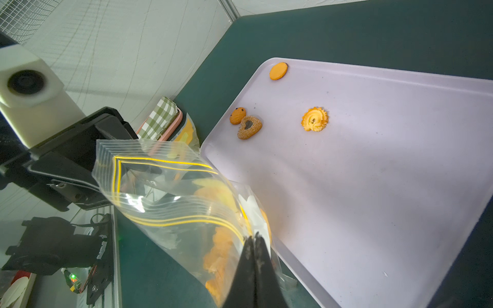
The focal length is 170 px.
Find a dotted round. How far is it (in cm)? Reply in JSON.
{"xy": [237, 115], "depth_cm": 38.1}
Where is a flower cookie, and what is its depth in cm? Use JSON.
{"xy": [314, 119], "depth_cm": 27.6}
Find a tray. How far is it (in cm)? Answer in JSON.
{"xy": [400, 186], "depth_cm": 18.6}
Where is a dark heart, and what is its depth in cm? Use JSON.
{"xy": [247, 126], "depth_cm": 34.7}
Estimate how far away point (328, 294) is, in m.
0.18
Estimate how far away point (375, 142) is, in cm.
21.8
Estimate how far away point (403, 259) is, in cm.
16.0
